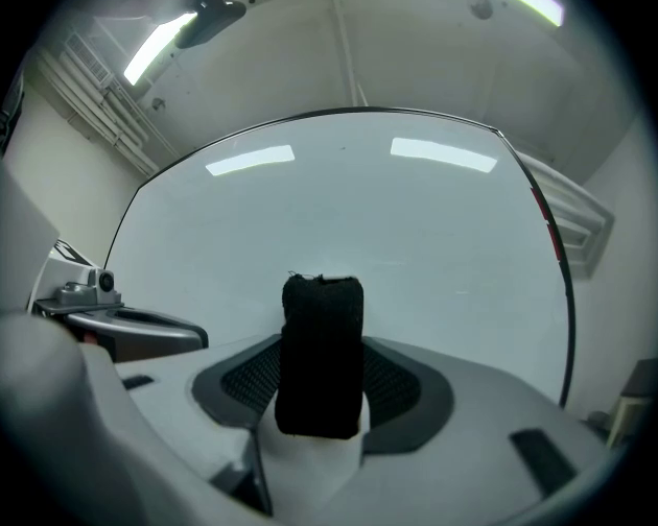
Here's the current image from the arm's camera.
**Question:** which of the eraser and pixel (241, 214) does the camera see from farther away
**Answer:** pixel (241, 214)

**Question:** Which of the two, pixel (318, 123) or pixel (371, 170), is further from the camera?
**Answer:** pixel (318, 123)

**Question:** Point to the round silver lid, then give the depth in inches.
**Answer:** I can't spot any round silver lid.

